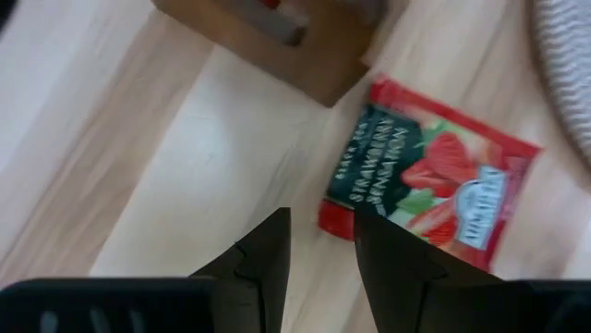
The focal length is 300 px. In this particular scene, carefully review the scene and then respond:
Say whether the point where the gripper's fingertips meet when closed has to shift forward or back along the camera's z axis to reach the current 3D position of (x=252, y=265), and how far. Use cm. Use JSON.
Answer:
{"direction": "back", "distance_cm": 4.5}

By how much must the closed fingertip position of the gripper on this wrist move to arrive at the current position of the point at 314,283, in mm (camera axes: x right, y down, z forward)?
(-3, 26, 8)

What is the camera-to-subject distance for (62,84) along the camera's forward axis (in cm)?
11.0

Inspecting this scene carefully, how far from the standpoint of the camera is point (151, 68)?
0.113 m

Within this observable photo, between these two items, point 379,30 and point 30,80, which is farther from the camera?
point 30,80

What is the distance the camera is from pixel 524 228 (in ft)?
0.415

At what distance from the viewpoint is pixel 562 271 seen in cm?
12.8

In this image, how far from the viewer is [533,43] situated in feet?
0.418

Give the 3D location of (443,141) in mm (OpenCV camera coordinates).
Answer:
(59, -11, 119)

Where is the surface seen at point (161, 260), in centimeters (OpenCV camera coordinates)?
(-5.2, 3.4, 11.3)

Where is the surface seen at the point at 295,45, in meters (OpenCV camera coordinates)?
(-0.001, -0.035, 0.084)

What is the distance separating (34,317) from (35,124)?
10.4cm

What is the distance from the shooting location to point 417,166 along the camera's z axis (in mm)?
117

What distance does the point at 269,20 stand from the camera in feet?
0.264

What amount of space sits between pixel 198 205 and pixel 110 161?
0.036 metres

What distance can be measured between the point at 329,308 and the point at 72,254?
9.9 cm

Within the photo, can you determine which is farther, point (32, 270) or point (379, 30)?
point (32, 270)

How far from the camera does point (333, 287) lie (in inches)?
4.67

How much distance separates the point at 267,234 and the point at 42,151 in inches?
3.68

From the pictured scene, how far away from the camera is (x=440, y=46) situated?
123mm

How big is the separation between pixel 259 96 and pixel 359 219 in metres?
0.060

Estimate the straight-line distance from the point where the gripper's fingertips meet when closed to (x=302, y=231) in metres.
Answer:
0.013

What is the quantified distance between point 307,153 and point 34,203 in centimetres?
10.2

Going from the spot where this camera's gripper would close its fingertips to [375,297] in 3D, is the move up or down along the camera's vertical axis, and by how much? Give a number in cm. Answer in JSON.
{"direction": "down", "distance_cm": 1.8}
